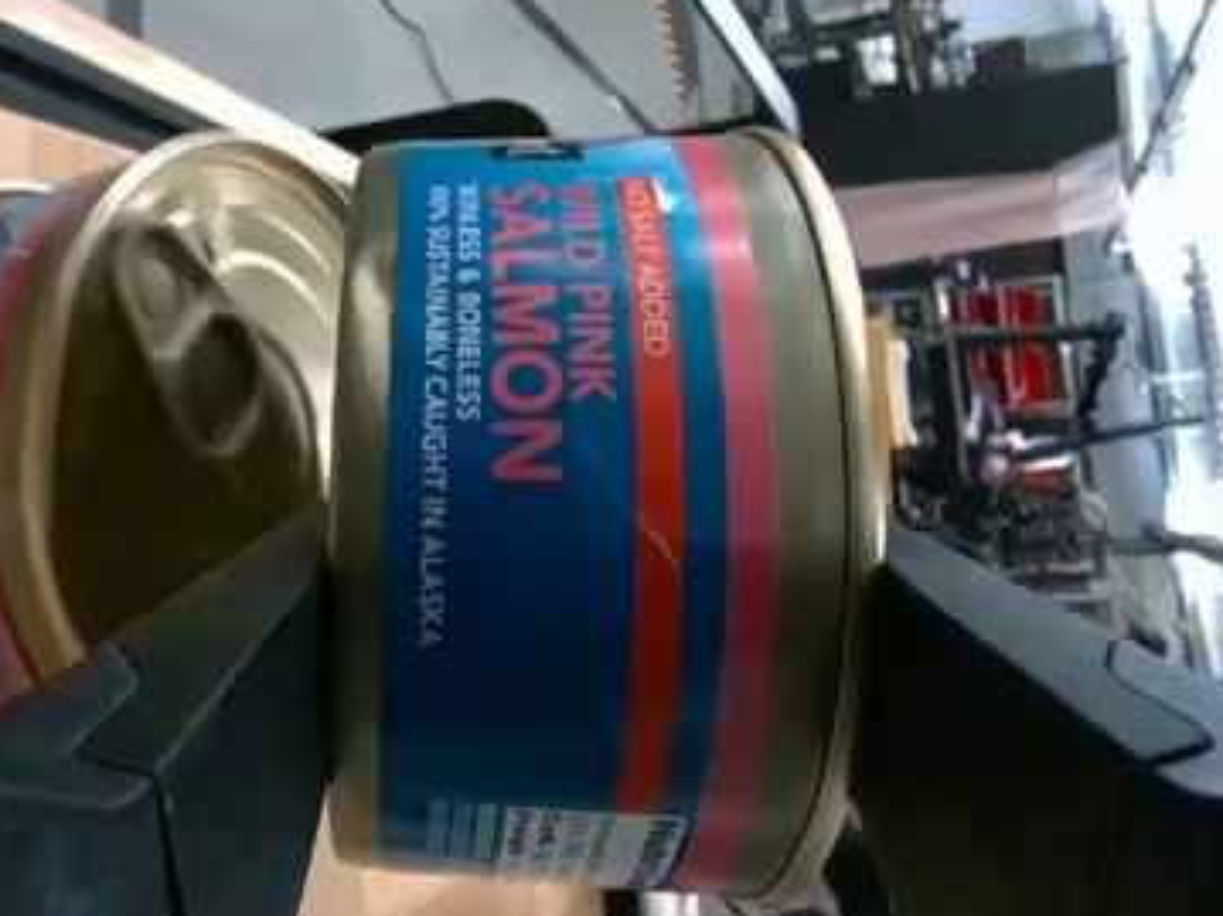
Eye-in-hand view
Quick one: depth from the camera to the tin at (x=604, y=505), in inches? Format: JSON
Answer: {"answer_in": 3.5}
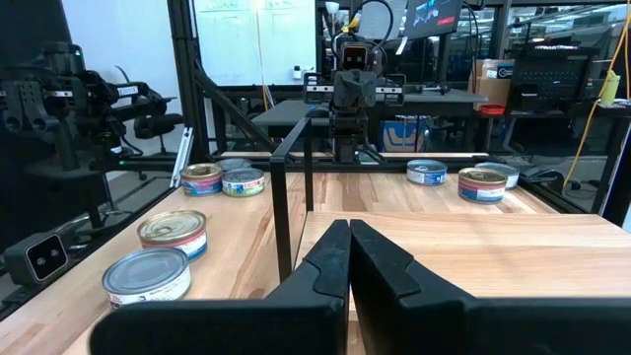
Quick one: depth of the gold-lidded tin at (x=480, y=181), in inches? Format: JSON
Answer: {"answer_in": 22.9}
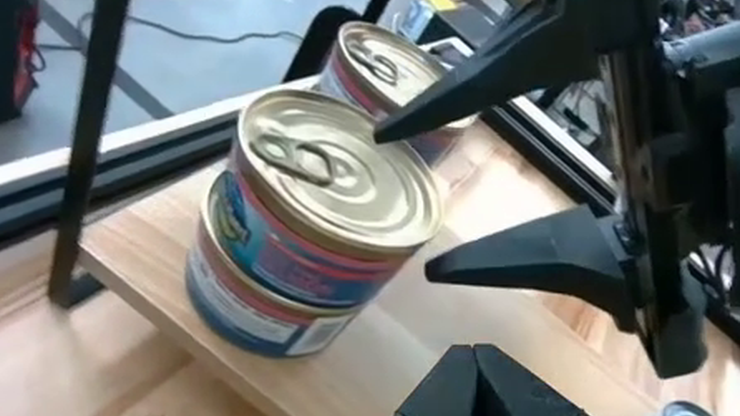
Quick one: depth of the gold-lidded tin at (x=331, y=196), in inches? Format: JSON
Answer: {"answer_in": 7.8}
